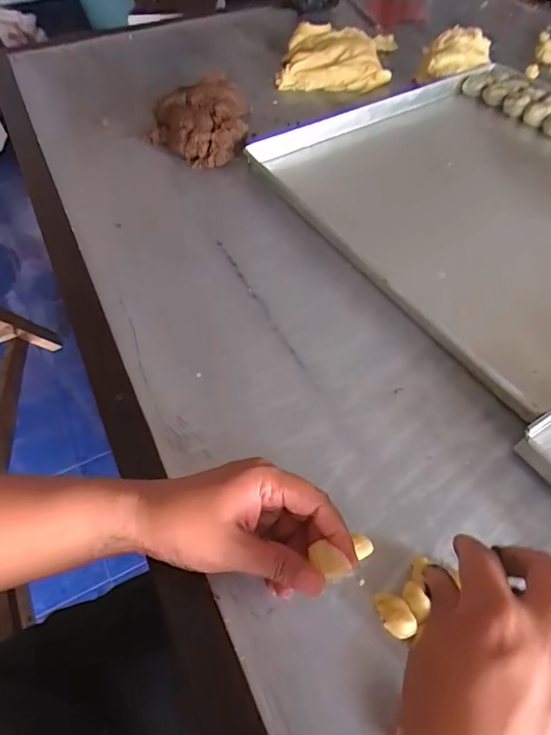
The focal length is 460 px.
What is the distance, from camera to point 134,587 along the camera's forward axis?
0.479 metres

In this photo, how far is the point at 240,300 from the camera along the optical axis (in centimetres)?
50.5

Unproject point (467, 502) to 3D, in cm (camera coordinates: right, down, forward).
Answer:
(15.4, 10.9, 37.3)

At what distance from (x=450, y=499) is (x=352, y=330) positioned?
19.0cm

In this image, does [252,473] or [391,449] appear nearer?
[252,473]

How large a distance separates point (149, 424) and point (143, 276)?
0.209 m

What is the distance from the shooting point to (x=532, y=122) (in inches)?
27.37

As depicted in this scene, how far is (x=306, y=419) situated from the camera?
41.7cm

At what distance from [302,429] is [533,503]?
0.195m

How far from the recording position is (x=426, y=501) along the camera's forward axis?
37.2cm

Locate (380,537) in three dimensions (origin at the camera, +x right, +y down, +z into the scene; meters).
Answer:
(0.081, 0.131, 0.359)

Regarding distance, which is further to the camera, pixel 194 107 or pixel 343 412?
pixel 194 107

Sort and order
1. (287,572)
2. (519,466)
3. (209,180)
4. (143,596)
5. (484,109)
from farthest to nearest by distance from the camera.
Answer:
1. (484,109)
2. (209,180)
3. (143,596)
4. (519,466)
5. (287,572)

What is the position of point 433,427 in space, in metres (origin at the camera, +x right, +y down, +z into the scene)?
(0.139, 0.053, 0.408)

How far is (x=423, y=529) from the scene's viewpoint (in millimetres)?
361

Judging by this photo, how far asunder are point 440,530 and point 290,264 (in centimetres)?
33.7

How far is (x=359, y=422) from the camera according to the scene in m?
0.414

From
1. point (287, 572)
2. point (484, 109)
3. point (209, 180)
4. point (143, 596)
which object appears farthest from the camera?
point (484, 109)

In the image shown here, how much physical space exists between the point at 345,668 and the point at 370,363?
0.827 feet

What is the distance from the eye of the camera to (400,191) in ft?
2.777

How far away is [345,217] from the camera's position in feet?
2.805

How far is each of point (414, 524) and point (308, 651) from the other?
0.122 meters

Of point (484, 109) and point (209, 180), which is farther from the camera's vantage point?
point (484, 109)
